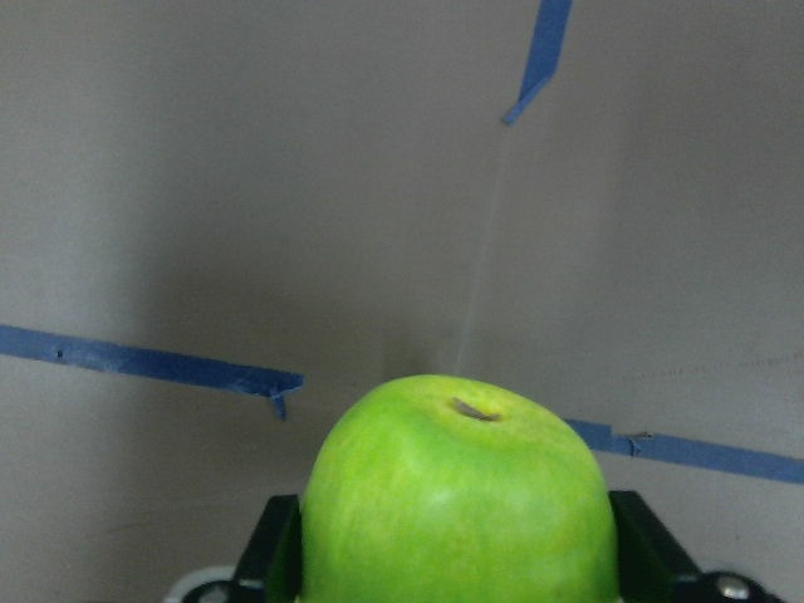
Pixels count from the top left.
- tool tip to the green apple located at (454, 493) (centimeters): 3.5
